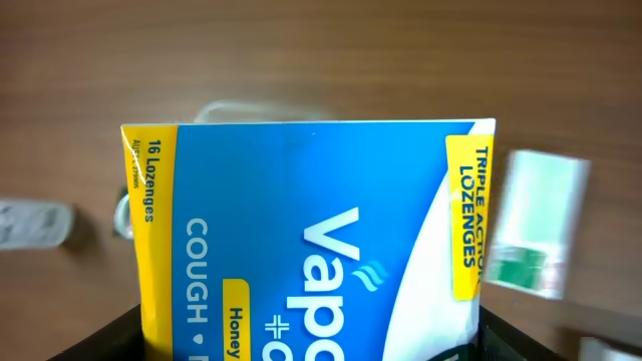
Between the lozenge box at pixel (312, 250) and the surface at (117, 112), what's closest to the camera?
the lozenge box at pixel (312, 250)
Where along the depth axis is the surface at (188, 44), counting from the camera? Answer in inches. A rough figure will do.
approx. 17 in
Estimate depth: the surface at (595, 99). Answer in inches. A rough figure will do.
approx. 12 in
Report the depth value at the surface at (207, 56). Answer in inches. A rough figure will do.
approx. 17 in
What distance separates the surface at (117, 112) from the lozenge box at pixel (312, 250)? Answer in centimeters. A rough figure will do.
approx. 49 cm
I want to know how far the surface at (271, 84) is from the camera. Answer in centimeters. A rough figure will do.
approx. 40 cm
